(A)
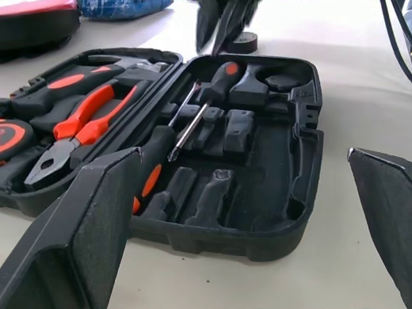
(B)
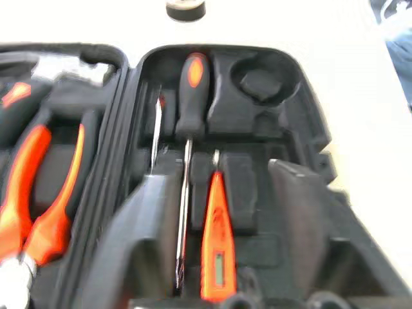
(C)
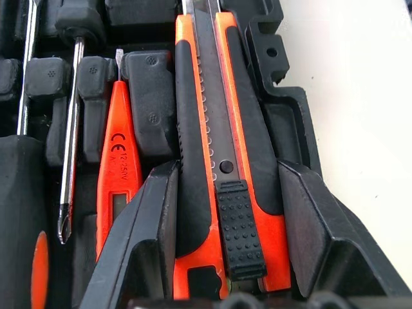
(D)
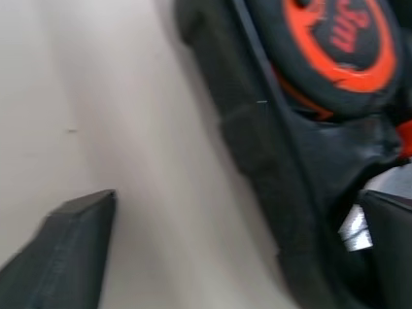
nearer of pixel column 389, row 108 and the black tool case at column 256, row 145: the black tool case at column 256, row 145
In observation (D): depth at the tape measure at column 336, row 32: 0.11 m
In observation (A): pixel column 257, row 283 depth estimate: 0.16 m
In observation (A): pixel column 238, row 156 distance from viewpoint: 0.23 m
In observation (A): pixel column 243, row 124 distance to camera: 0.24 m
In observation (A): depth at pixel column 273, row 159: 0.23 m
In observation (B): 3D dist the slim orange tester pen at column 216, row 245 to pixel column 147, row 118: 0.11 m
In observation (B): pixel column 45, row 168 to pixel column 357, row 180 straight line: 0.22 m
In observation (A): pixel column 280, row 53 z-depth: 0.42 m
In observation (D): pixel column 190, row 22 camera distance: 0.12 m
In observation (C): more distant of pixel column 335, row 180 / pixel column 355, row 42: pixel column 355, row 42
